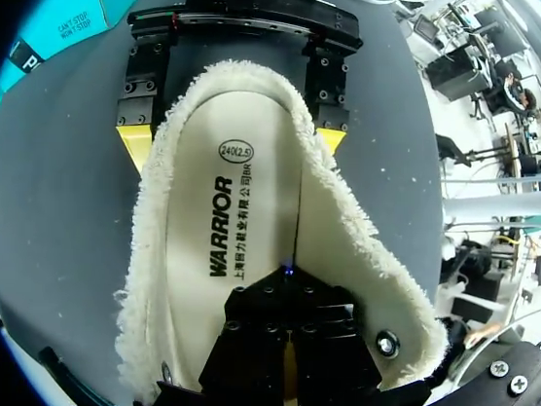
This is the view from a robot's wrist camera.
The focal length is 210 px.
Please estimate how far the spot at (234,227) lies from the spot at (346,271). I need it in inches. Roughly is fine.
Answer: 2 in
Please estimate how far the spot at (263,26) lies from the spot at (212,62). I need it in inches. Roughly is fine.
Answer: 2 in
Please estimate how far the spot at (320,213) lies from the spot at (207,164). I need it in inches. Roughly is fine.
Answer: 2 in
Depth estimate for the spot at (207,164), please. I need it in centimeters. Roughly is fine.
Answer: 9 cm
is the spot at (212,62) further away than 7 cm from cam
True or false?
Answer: true
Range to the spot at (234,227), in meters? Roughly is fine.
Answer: 0.10 m
